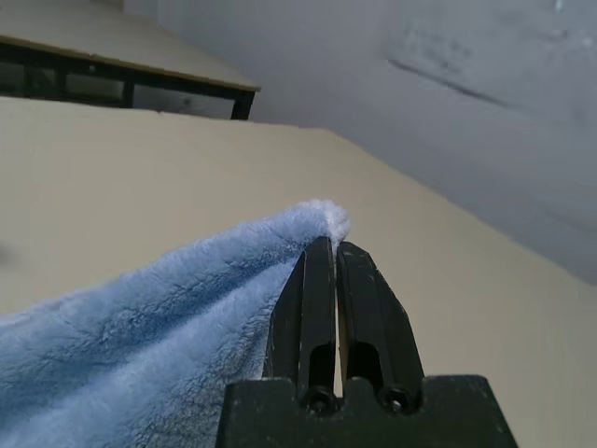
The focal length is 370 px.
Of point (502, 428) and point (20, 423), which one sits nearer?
point (502, 428)

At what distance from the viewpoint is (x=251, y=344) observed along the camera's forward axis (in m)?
0.12

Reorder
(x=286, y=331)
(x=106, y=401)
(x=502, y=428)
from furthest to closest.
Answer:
(x=106, y=401), (x=286, y=331), (x=502, y=428)

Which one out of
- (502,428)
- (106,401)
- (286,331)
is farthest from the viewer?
(106,401)

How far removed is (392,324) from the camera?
0.09 m

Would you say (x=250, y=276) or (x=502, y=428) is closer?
(x=502, y=428)

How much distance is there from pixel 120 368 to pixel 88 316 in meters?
0.02

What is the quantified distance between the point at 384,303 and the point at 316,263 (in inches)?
0.94

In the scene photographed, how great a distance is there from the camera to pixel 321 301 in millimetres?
92

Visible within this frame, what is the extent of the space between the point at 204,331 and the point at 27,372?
0.193ft

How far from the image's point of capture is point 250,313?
0.404ft

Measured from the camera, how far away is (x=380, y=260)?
0.53m

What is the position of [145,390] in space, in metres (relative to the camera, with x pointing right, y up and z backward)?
(-0.047, -0.053, -0.117)

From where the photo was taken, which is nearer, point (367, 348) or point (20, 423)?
point (367, 348)

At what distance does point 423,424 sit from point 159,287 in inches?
3.68

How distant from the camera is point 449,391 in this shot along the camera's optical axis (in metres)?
0.06

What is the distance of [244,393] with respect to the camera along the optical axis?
0.07 metres

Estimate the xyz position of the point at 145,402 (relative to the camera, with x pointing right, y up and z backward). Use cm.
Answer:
(-4.7, -5.6, -11.5)

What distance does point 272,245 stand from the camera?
0.13 meters

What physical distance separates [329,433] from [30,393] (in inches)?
4.46

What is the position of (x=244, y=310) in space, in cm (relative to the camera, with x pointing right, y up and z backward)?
(-1.6, -2.9, -12.3)

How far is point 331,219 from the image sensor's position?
12.9 cm

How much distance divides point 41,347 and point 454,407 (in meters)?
0.12
